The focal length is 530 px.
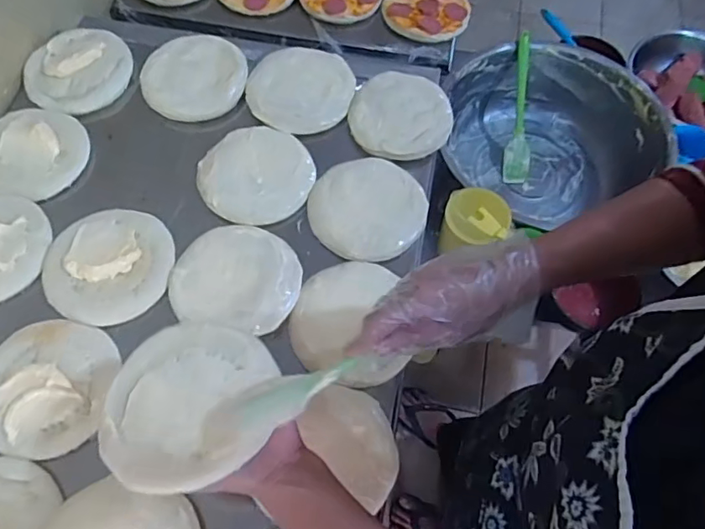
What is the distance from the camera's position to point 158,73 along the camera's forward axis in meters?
0.757

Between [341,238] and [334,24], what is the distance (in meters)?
0.482

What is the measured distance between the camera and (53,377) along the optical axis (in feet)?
1.871

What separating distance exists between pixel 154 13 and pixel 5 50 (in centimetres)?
28.9

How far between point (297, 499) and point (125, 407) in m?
0.164

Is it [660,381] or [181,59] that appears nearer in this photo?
[660,381]

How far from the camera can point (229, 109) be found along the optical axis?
754 millimetres

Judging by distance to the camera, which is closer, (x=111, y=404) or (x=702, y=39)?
(x=111, y=404)

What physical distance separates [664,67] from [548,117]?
0.284 m

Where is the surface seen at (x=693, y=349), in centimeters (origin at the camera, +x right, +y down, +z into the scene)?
(17.0, 4.2, 26.6)

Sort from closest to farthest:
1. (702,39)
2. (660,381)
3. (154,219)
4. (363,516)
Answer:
(660,381) → (363,516) → (154,219) → (702,39)

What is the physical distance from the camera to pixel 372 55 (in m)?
0.919

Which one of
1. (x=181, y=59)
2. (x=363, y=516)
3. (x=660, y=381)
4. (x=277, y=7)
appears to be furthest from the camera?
(x=277, y=7)

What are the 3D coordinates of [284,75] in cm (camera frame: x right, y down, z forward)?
(-9.5, -26.5, 75.1)

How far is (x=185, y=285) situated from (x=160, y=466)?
25.7cm

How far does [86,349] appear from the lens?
0.594m

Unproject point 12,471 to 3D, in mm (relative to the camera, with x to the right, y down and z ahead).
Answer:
(-343, 209, 539)

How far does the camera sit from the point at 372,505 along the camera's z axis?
0.522m

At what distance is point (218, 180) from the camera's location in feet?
2.219

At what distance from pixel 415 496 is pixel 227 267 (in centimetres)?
87.9

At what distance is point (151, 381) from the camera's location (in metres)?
0.462

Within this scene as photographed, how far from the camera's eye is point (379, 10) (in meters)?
0.946

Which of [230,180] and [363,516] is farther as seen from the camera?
[230,180]
